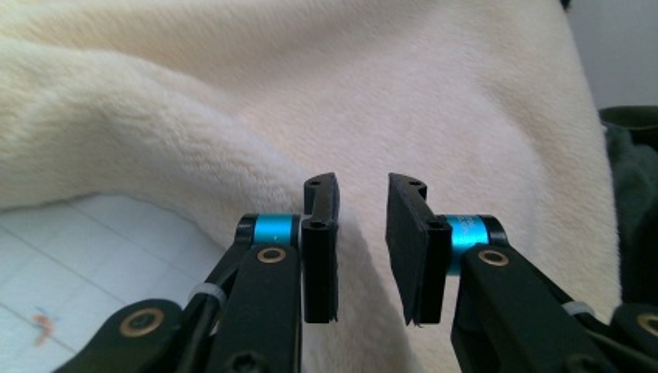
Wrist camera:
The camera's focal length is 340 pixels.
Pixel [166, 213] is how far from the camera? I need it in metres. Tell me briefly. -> Pixel [166, 213] is at a depth of 0.139 m.
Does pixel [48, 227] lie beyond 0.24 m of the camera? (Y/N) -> N
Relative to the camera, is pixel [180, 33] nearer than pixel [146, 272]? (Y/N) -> N
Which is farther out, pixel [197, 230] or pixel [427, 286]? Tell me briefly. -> Seen from the camera, of pixel [197, 230] and pixel [427, 286] the further one is pixel [197, 230].
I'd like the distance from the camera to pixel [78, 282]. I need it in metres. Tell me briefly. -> The distance from the camera to pixel [78, 282] is 0.125 m.
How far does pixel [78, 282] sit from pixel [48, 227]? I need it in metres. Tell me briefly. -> The distance of pixel [48, 227] from pixel [78, 282] is about 0.028 m.
